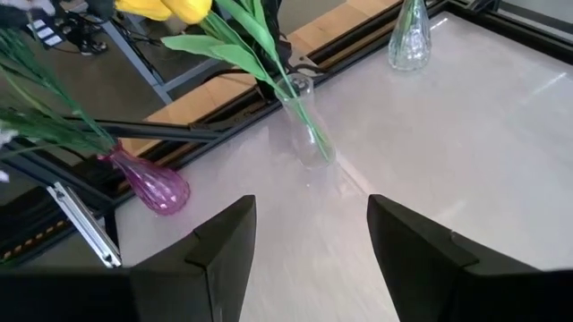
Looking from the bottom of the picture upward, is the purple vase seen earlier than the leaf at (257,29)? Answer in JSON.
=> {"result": "yes"}
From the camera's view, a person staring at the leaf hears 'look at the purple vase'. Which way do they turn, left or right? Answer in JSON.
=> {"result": "left"}
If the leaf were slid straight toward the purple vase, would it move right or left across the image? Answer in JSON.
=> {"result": "left"}
